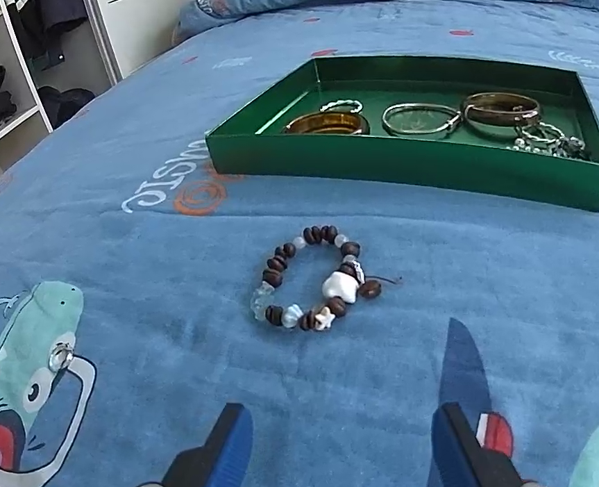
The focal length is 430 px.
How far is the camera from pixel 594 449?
0.397 ft

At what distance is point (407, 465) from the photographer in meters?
0.140

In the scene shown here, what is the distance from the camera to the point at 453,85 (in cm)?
41.6

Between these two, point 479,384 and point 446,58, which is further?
point 446,58

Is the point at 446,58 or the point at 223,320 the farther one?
the point at 446,58

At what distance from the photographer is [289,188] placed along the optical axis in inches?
12.06

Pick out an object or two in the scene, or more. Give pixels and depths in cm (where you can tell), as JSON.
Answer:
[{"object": "blue cartoon-print bedspread", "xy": [592, 317], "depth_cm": 16.5}, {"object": "beaded bracelet", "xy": [314, 283]}]

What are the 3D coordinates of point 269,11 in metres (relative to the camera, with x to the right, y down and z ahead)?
(-0.115, -0.779, 1.277)

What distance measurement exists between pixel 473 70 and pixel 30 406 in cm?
48.7

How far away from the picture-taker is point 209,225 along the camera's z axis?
0.295m

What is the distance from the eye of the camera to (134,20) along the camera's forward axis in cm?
141.9

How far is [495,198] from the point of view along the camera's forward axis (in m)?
0.250

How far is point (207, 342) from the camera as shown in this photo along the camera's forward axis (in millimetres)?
214

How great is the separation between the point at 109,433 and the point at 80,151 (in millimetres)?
491

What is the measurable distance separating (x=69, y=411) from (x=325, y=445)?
0.153 metres

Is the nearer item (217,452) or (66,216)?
(217,452)

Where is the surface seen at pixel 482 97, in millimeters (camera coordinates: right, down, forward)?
(166, -142, 358)

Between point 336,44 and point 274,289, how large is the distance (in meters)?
0.586
